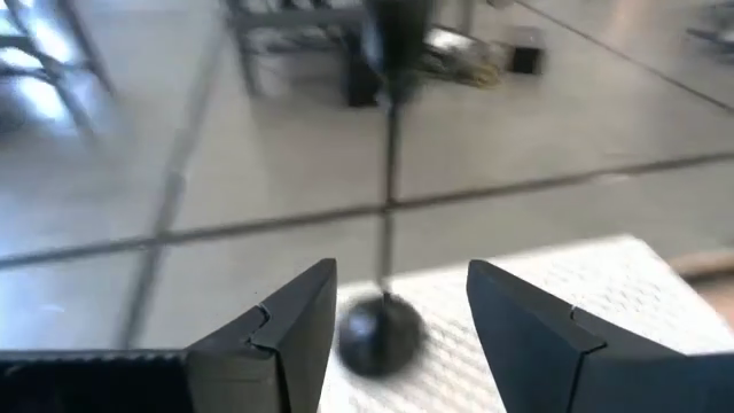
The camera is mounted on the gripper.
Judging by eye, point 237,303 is 1.4m from the camera.
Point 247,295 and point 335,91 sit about 1.8m from each other.
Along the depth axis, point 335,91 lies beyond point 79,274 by 1.2m.
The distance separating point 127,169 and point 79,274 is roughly 0.7m.
